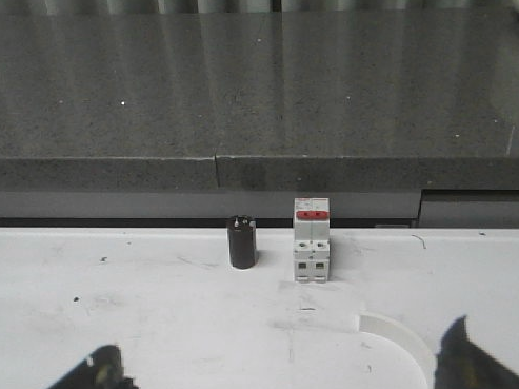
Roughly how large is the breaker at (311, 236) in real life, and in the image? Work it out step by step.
Physical size: about 8.3 cm
Edge pixels: (311, 198), (311, 280)
Apparent size = 280 - 198 = 82 px
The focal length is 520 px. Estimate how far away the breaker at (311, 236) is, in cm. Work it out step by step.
Depth = focal length * physical size / apparent size = 520 * 8.3 / 82 = 52.6 cm
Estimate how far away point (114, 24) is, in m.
1.022
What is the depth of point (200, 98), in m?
0.694
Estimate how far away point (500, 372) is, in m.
0.094
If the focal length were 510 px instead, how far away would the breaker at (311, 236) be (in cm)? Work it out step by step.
Depth = focal length * physical size / apparent size = 510 * 8.3 / 82 = 51.6 cm
